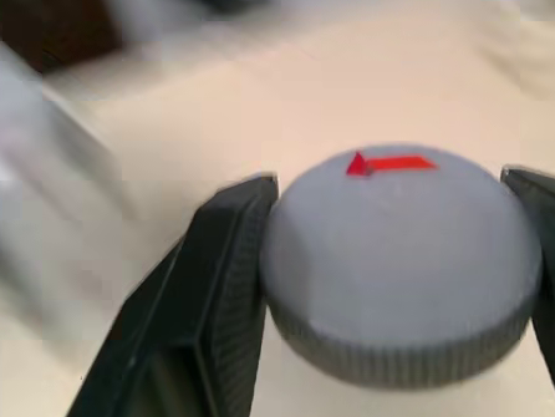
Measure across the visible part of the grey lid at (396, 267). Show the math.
True size ≈ 4.5 cm
Edges: (260, 267), (540, 267)
Size in the image = 540 − 260 = 280 px
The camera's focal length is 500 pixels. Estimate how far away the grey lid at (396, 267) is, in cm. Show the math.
Depth = focal length × true size / size in the image = 500 × 4.5 / 280 = 8.0 cm
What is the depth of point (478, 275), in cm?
7.5
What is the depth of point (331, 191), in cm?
9.3
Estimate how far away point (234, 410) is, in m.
0.07
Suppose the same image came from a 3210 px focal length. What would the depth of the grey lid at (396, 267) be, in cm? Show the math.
Depth = focal length × true size / size in the image = 3210 × 4.5 / 280 = 51.6 cm
